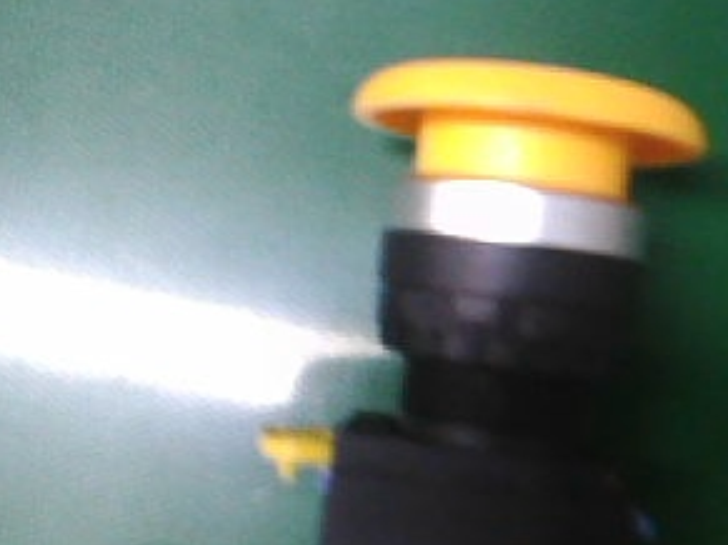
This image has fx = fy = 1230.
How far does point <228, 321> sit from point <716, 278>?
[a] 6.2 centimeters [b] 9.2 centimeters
a
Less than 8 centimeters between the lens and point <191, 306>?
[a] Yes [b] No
b
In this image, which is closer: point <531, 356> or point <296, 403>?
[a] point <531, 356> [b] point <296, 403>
a
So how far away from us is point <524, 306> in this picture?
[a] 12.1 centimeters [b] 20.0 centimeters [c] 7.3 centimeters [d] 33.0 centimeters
a
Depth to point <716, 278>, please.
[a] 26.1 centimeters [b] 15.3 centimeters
b
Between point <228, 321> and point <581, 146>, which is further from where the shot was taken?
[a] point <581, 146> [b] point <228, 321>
b
